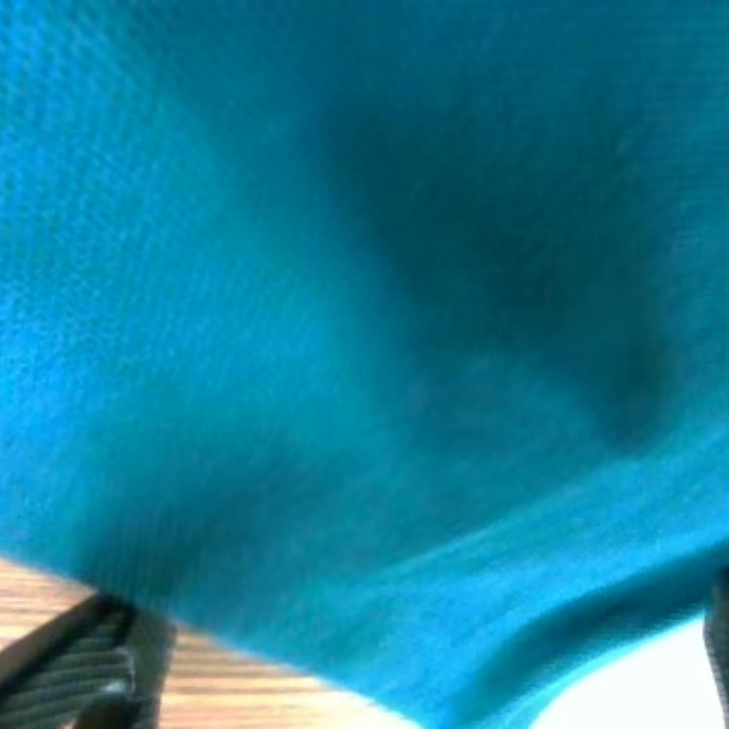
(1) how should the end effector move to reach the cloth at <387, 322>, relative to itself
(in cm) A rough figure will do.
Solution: 1cm to the left, 4cm up, 0cm forward
